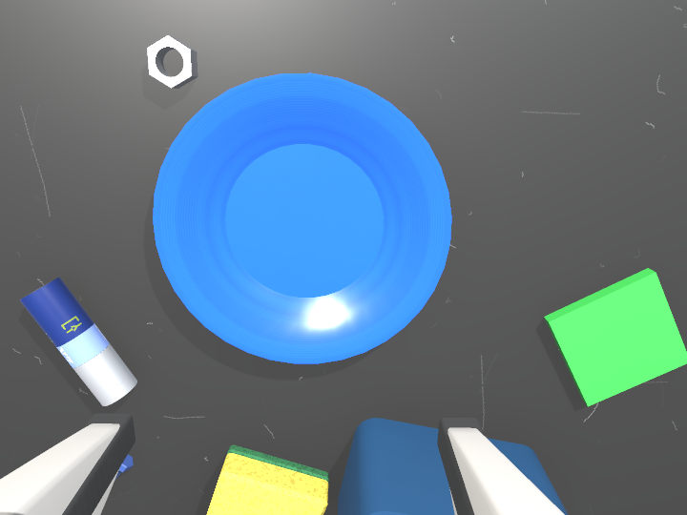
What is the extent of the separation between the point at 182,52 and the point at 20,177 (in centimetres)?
10.7

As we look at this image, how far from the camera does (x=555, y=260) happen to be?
0.26 m

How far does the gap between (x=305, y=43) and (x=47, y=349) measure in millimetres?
215

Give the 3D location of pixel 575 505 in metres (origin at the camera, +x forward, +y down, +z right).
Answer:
(0.309, 0.152, 0.142)

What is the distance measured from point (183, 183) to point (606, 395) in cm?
25.0

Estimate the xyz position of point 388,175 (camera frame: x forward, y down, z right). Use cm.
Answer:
(24.1, -3.9, 2.2)

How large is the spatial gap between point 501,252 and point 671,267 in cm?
9.0

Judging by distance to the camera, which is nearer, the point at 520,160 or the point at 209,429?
the point at 520,160

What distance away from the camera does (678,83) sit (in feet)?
0.78

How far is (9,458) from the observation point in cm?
30.1

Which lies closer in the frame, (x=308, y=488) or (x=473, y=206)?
(x=473, y=206)

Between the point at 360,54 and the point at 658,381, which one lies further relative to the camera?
the point at 658,381

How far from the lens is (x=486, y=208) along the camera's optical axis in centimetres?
25.4

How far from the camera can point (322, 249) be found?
0.26m

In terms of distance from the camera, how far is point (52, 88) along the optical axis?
0.783 ft

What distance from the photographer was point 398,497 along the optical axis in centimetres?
23.4

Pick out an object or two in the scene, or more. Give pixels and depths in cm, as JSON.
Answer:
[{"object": "nut", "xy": [158, 66], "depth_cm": 22.9}, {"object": "tile", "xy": [618, 337], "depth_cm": 26.7}, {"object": "battery", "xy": [79, 341], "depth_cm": 25.7}, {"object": "plate", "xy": [301, 218], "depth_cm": 25.3}]

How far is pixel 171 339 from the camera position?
0.909 feet
